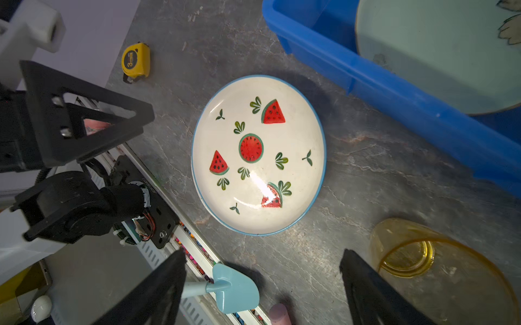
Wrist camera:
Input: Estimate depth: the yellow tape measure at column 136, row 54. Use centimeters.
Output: approximately 35.3 centimeters
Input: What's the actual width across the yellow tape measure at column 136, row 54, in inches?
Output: approximately 2.2 inches
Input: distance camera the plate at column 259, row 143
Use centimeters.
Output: approximately 26.9 centimeters
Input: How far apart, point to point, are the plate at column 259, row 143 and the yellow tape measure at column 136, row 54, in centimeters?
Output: approximately 30.4 centimeters
